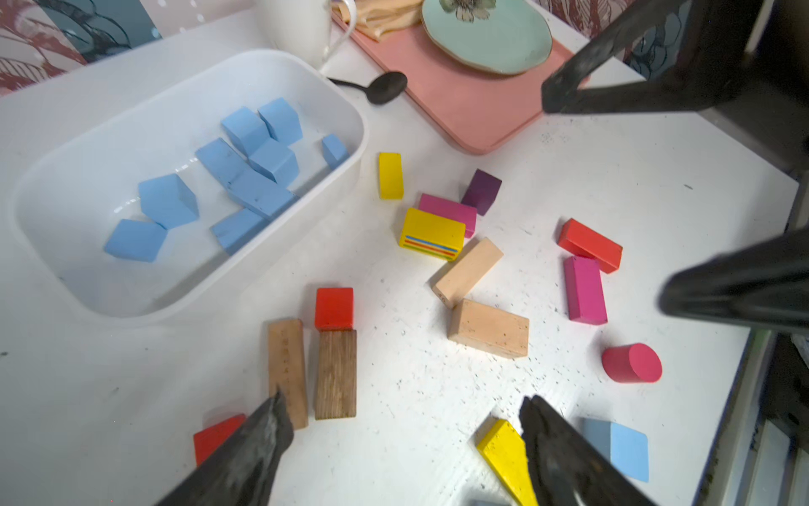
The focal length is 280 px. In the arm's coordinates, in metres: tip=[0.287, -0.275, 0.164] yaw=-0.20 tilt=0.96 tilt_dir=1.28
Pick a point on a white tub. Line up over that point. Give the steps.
White tub: at (87, 184)
Where the gripper would land: (379, 407)
Offset right in the image ≈ -0.245 m
Offset up in the image ≈ 0.152 m
Image right, in the arm's axes = (cos(yaw), sin(yaw)) = (cos(-0.20), sin(-0.20)) = (0.980, -0.199)
Image up, in the arm's axes = (-sin(yaw), cos(yaw)) = (0.199, 0.980)
Move = offset right * image right + offset up * image up = -0.245 * (0.980, -0.199) + 0.152 * (0.199, 0.980) = (-0.210, 0.198) m
Goal = tip + move = (0.287, -0.275) + (-0.210, 0.198) = (0.077, -0.077) m
Distance to move = sqrt((-0.210)^2 + 0.198^2) = 0.289 m
Lined up before the move (within 0.02 m)? 0.289 >= 0.02, so no
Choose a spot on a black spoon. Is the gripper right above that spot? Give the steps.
Black spoon: at (387, 87)
Where the gripper would land: (379, 407)
Offset right in the image ≈ -0.001 m
Offset up in the image ≈ 0.322 m
Image right, in the arm's axes = (cos(yaw), sin(yaw)) = (cos(-0.20), sin(-0.20)) = (0.980, -0.199)
Image up, in the arm's axes = (-sin(yaw), cos(yaw)) = (0.199, 0.980)
Move = offset right * image right + offset up * image up = -0.001 * (0.980, -0.199) + 0.322 * (0.199, 0.980) = (0.063, 0.316) m
Goal = tip + move = (0.287, -0.275) + (0.063, 0.316) = (0.350, 0.041) m
Distance to move = sqrt(0.063^2 + 0.316^2) = 0.322 m
Lined up (within 0.02 m)? 0.322 >= 0.02, so no
